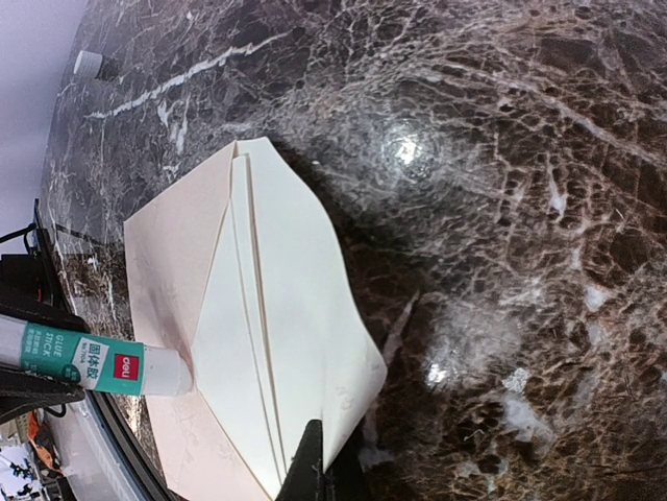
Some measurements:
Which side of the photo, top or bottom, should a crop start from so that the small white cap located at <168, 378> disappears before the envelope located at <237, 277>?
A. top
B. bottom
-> B. bottom
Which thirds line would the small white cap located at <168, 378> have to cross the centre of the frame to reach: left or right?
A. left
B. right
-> B. right
